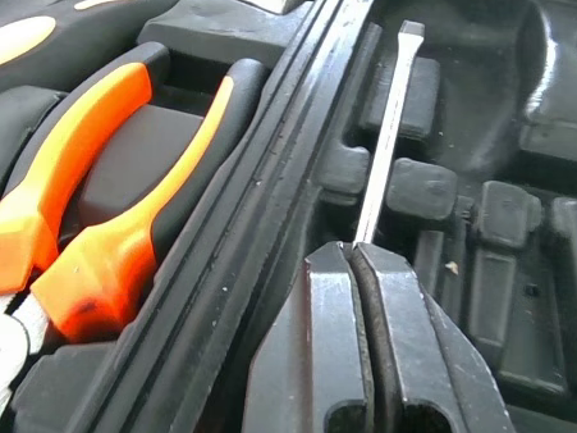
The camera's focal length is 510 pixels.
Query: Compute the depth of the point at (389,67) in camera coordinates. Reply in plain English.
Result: Looks like 17.0 centimetres.
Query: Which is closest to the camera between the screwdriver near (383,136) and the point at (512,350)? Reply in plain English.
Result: It's the point at (512,350).
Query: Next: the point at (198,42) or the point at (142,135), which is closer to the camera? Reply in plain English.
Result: The point at (142,135) is in front.
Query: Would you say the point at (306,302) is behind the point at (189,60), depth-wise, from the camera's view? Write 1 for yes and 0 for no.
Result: 0
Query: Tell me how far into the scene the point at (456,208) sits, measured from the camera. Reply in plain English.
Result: 12.3 centimetres or so.
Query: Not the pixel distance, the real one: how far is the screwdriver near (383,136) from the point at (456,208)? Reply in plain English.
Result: Just about 3.1 centimetres.
